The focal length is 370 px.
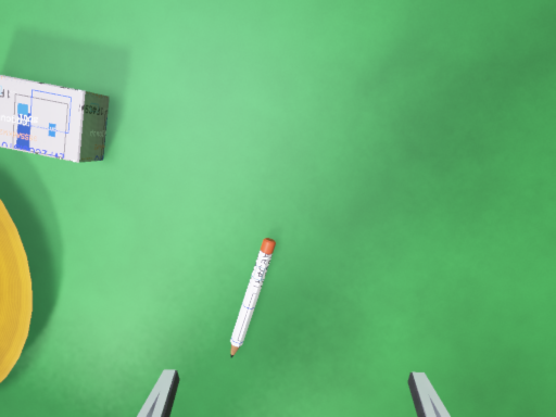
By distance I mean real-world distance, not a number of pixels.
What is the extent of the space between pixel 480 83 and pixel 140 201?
0.216 metres

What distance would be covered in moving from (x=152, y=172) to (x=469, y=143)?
19.3 centimetres

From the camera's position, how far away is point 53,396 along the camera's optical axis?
10.70 inches

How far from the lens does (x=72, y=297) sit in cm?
25.6

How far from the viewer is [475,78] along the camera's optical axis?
0.686 feet

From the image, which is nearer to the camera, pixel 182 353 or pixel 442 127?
pixel 442 127

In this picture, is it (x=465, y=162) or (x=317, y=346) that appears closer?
(x=465, y=162)

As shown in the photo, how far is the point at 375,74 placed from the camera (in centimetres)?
21.3

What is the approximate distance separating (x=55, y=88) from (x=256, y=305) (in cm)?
17.5

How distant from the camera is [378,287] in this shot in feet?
0.774

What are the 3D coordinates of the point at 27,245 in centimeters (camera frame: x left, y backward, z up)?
(17.0, -25.2, -2.6)

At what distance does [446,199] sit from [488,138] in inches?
1.62

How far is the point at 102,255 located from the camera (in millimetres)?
248

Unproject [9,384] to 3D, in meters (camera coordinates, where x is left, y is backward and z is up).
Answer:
(0.199, -0.273, -0.130)

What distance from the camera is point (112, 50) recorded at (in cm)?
22.4

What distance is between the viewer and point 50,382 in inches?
10.62
